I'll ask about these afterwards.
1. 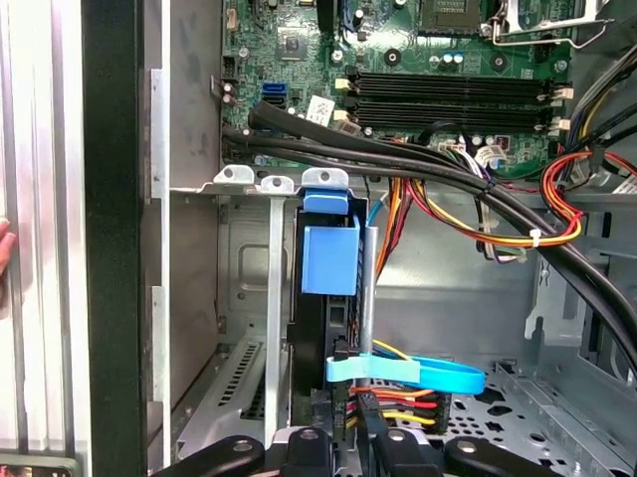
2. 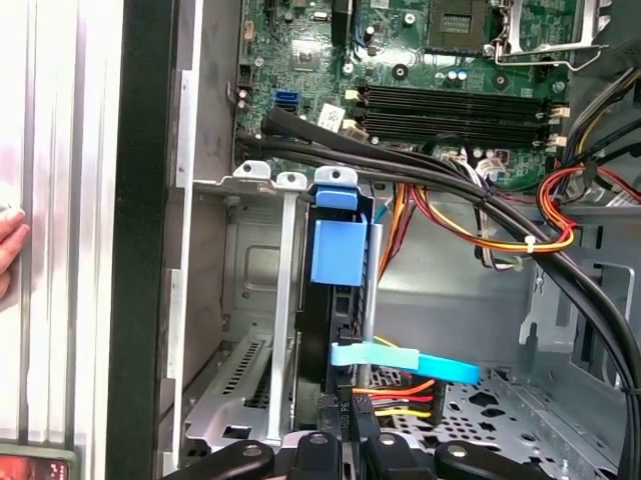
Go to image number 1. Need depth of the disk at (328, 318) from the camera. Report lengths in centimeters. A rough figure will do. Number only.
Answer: 16
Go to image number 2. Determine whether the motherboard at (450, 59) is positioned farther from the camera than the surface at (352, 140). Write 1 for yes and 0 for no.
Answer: 1
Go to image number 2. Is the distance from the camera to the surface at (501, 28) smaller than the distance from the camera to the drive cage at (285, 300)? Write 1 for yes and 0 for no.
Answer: 0
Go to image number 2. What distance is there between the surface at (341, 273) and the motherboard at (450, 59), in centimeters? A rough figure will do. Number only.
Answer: 22
